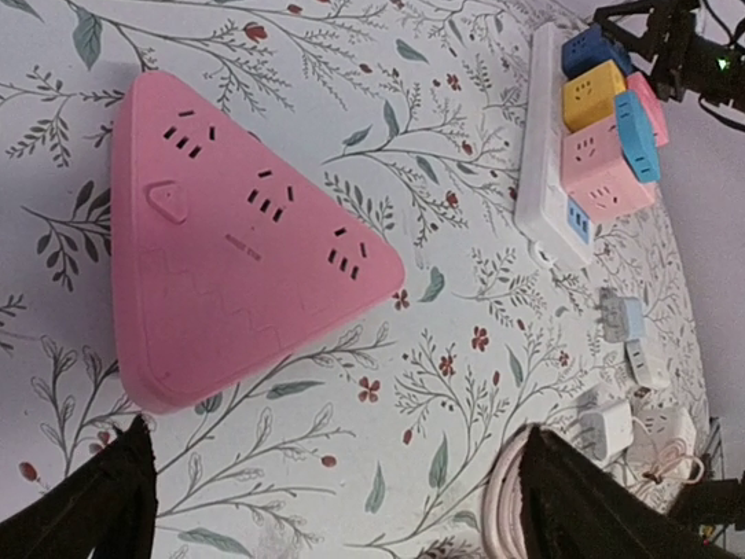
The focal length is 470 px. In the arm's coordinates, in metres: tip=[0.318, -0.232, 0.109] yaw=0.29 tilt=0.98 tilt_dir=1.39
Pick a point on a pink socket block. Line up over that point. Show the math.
Pink socket block: pixel (598, 180)
Spot straight below the gripper: (197, 431)
Gap right in the image ≈ 0.268 m
Gap up in the image ≈ 0.165 m
Image right, in the arm's axes = (cos(yaw), sin(yaw)) = (cos(0.29), sin(0.29)) = (0.958, 0.286)
Image up, in the arm's axes = (-sin(yaw), cos(yaw)) = (-0.286, 0.958)
Move = gap right × image right + gap up × image up = 0.268 × (0.958, 0.286) + 0.165 × (-0.286, 0.958) = (0.210, 0.235) m
Target = tip + move = (0.318, -0.232) + (0.210, 0.235) = (0.528, 0.003) m
Length of the move = √(0.210² + 0.235²) = 0.315 m
Already lined up (within 0.02 m)? 0.315 ≥ 0.02, so no
